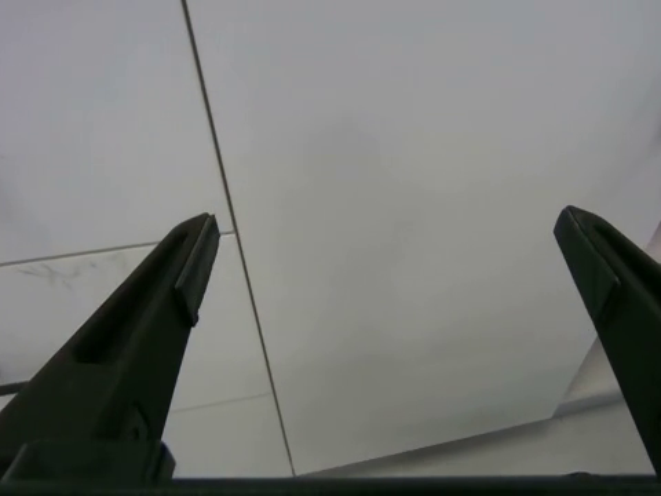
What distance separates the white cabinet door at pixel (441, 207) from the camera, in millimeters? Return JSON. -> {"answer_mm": 331}
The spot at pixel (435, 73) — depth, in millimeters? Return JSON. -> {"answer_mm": 267}
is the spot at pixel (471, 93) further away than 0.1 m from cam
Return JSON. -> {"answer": true}
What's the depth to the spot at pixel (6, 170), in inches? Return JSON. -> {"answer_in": 10.8}
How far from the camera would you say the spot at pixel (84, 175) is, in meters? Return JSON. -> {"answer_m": 0.282}
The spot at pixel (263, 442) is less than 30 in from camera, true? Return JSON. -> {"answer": true}
